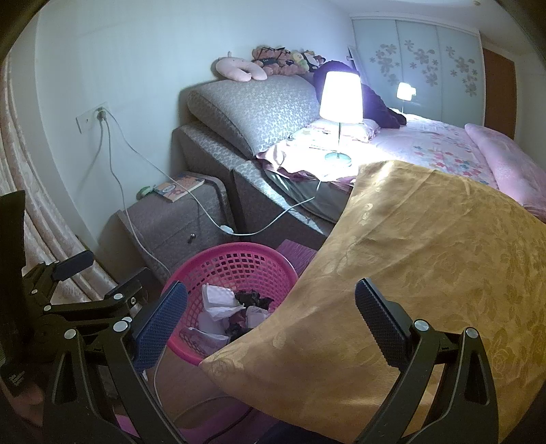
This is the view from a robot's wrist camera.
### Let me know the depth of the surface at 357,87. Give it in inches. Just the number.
22.6

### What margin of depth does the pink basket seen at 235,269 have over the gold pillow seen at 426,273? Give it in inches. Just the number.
7.4

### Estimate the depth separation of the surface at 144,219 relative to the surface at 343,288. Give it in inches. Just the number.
21.6

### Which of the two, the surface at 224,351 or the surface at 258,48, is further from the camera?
surface at 258,48

